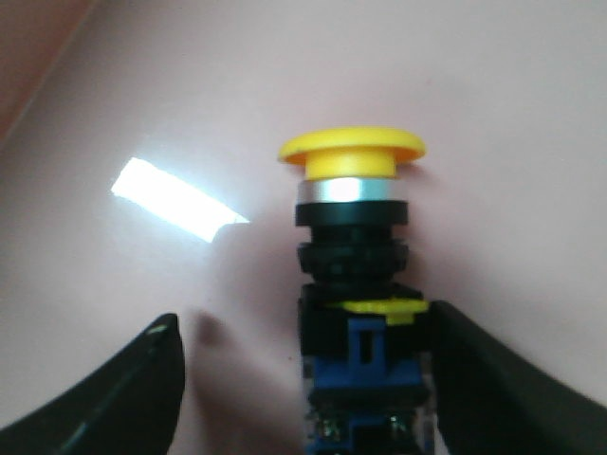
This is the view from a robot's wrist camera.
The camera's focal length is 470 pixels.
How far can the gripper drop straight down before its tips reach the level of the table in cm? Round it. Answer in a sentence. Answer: To bring its tips level with the table, the hand must descend 3 cm.
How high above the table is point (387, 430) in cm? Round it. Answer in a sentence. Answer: Relative to the table, the height of point (387, 430) is 4 cm.
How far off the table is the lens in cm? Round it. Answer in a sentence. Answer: The camera is 14 cm above the table.
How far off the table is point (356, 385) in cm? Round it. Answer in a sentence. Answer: Point (356, 385) is 4 cm above the table.
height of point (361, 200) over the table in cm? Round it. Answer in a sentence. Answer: Relative to the table, the height of point (361, 200) is 4 cm.
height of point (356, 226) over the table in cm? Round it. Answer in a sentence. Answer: Relative to the table, the height of point (356, 226) is 4 cm.
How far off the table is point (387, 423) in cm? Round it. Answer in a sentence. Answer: Measured up from the table, point (387, 423) is at 4 cm.
